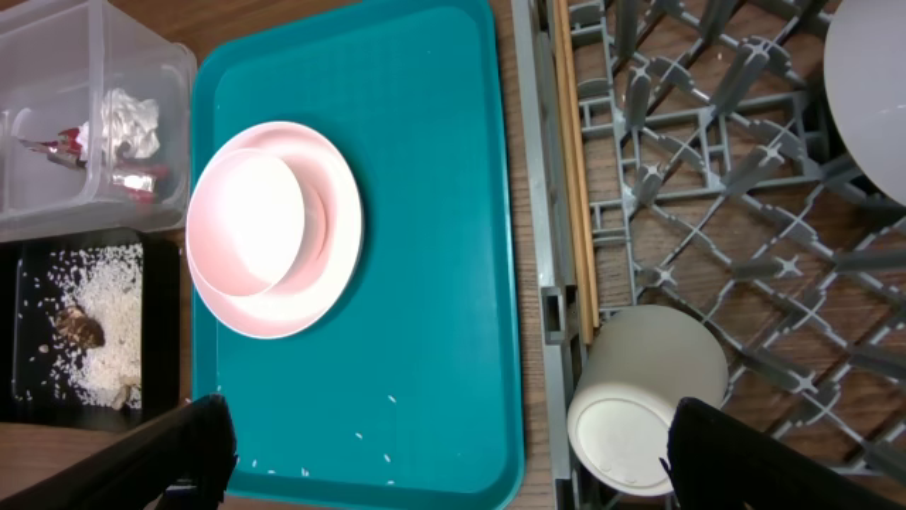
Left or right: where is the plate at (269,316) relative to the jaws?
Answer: left
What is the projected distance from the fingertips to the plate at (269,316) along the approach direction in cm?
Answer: 26.2 cm
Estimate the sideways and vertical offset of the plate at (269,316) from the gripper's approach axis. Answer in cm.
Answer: left by 15.5 cm, down by 14.2 cm
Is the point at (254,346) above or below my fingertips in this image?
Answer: above
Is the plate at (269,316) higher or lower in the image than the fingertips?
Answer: higher
